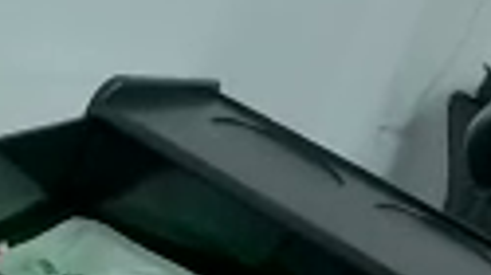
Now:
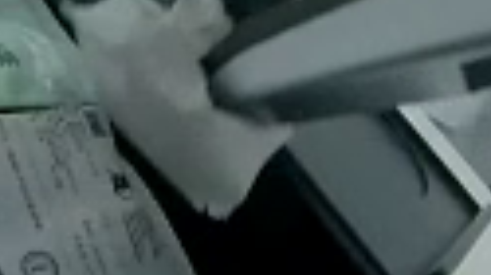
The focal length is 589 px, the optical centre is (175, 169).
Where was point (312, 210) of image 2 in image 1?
out of view
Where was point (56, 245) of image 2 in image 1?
out of view
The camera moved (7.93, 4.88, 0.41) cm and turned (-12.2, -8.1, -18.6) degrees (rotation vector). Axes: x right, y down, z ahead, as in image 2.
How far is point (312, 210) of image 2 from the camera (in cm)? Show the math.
Same point in image 1: out of view, so can't triangulate
Estimated depth ≈ 19.9 cm
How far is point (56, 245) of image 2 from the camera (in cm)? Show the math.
Same point in image 1: out of view, so can't triangulate
Estimated depth ≈ 19.6 cm
